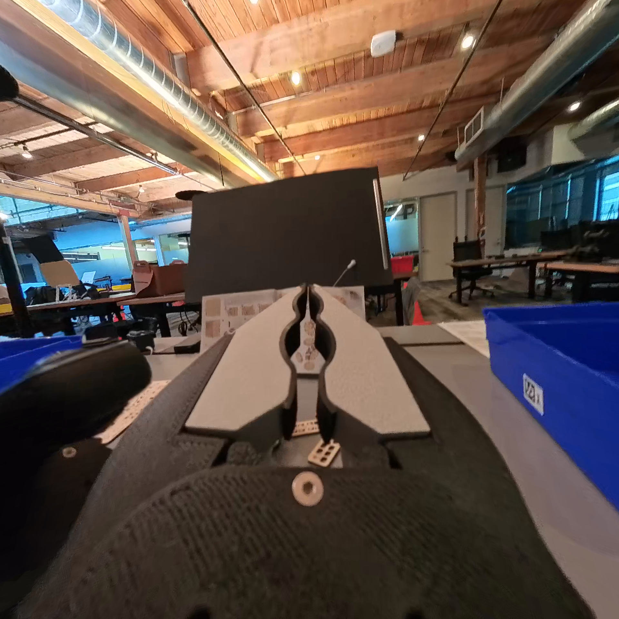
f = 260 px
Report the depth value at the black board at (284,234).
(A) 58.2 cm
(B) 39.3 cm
A
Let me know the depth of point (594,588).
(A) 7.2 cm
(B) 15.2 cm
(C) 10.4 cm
B
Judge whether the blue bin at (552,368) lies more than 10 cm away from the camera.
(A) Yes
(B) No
A
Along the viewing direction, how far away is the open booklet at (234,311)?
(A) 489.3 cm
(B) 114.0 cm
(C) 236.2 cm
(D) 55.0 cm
D
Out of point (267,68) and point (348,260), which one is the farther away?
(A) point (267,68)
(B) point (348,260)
A
